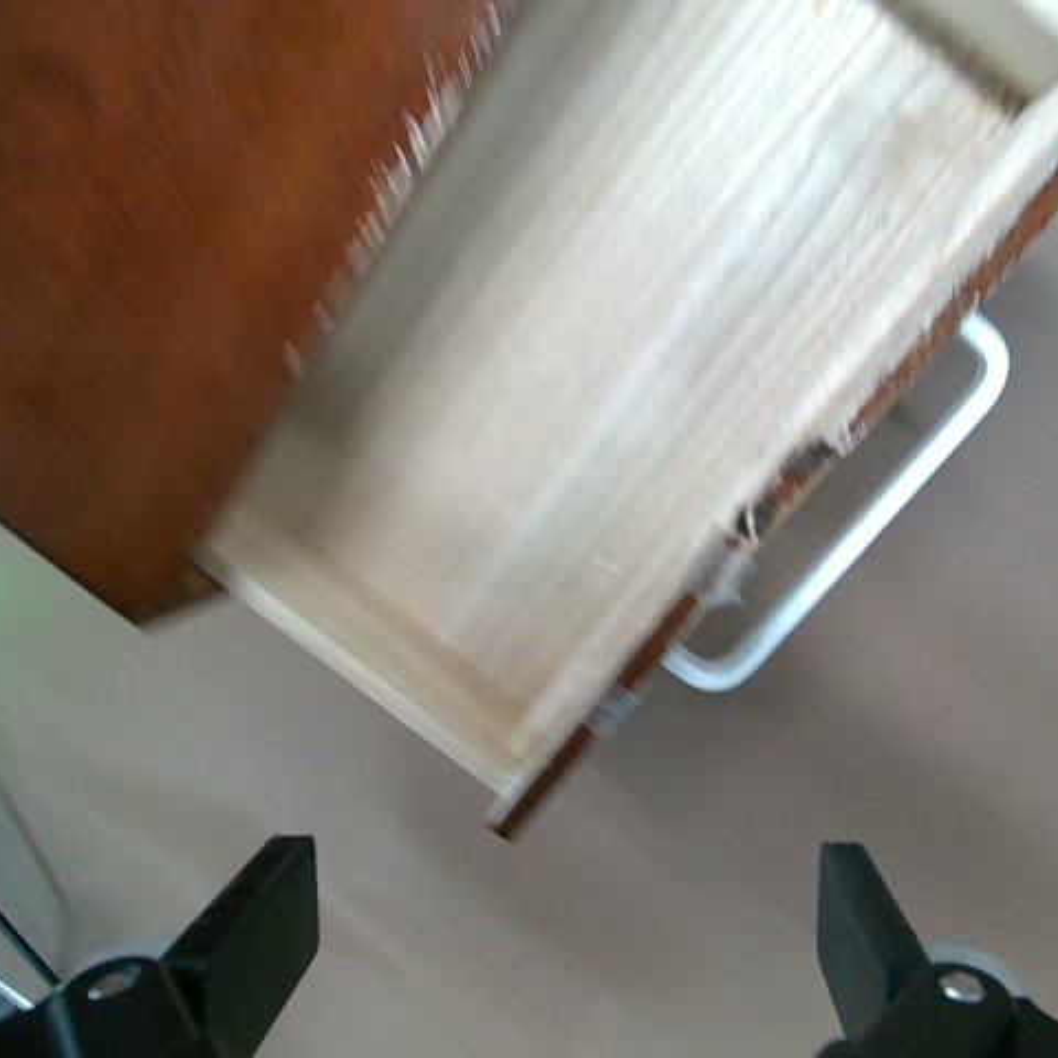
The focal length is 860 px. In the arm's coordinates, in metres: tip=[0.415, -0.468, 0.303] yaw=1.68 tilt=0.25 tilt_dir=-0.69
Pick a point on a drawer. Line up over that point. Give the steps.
Drawer: at (660, 378)
Going straight down, the gripper lands at: (661, 625)
Gap right in the picture ≈ -0.010 m
Gap up in the picture ≈ 0.077 m
Picture right, in the arm's axes = (cos(yaw), sin(yaw)) = (cos(1.68), sin(1.68)) = (-0.109, 0.994)
Picture up, in the arm's axes = (-sin(yaw), cos(yaw)) = (-0.994, -0.109)
Move = gap right · picture right + gap up · picture up = -0.010 · (-0.109, 0.994) + 0.077 · (-0.994, -0.109) = (-0.075, -0.018) m
New position = tip + move = (0.415, -0.468) + (-0.075, -0.018) = (0.340, -0.486) m
Length of the move = √((-0.075)² + (-0.018)²) = 0.077 m
Lined up before the move (within 0.02 m)? 0.077 ≥ 0.02, so no
